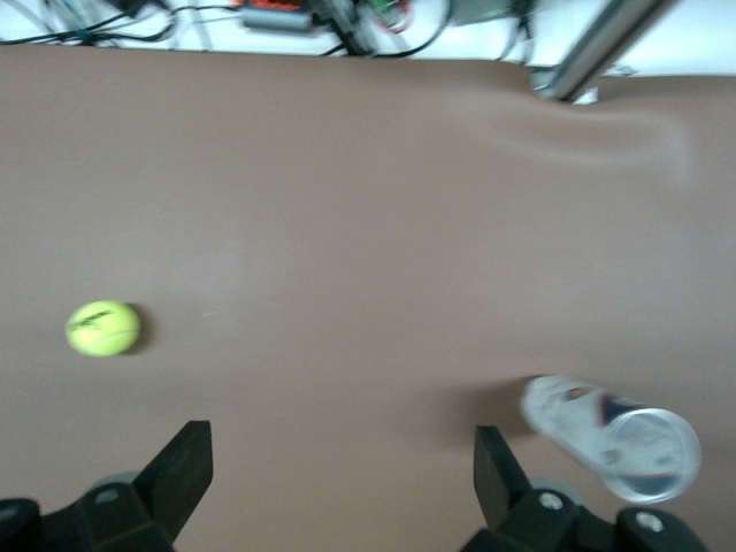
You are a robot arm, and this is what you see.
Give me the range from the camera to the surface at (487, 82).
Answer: about 59.9 cm
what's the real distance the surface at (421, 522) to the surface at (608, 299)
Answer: about 37.9 cm
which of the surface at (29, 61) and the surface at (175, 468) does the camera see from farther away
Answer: the surface at (29, 61)
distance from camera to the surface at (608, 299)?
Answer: about 58.3 cm
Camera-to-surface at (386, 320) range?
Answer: about 58.4 cm
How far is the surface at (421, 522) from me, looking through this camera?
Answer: about 57.0 cm
